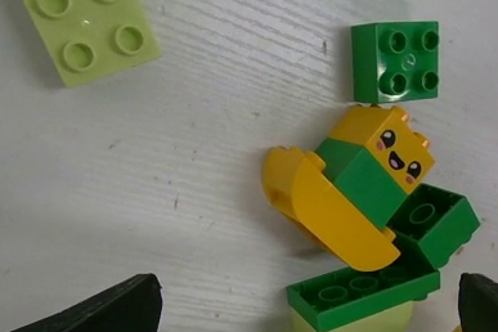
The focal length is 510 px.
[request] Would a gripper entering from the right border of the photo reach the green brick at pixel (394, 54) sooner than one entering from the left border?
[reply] yes
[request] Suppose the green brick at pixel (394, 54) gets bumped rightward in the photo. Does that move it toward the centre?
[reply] no
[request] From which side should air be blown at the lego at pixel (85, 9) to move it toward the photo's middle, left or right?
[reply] left
